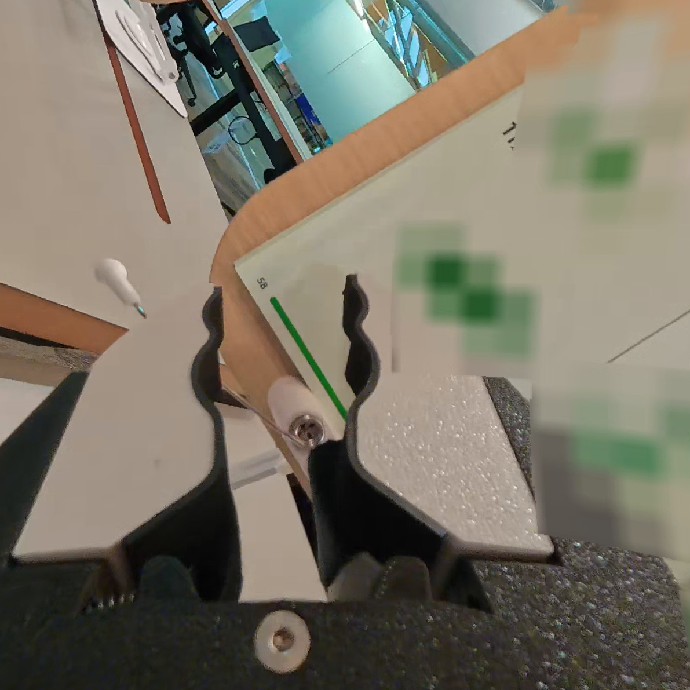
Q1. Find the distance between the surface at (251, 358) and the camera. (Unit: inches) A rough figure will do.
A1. ~6 in.

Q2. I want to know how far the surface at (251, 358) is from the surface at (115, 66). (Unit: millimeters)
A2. ~538 mm.

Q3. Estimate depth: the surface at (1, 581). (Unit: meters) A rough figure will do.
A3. ~0.06 m.

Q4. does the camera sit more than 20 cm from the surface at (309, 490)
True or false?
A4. False.

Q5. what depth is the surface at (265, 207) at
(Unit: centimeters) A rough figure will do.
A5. ~16 cm.

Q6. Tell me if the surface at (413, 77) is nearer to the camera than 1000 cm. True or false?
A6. True.

